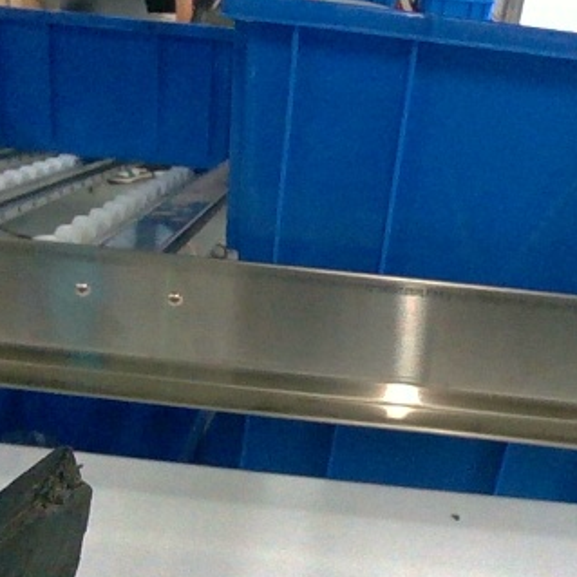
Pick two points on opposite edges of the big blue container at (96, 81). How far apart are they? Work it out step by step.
Real span ~ 16.7 cm
Edge pixels: (89, 157), (103, 16)
Apparent span = sqrt((103 - 89)**2 + (157 - 16)**2) = 142 px
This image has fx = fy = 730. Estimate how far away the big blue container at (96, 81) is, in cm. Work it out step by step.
Distance = focal length * real span / apparent span = 730 * 16.7 / 142 = 85.9 cm
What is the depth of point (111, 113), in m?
0.890
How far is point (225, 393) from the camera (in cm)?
45.2
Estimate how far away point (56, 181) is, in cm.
83.6
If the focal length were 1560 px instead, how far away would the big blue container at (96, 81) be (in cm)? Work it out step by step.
Distance = focal length * real span / apparent span = 1560 * 16.7 / 142 = 183.5 cm
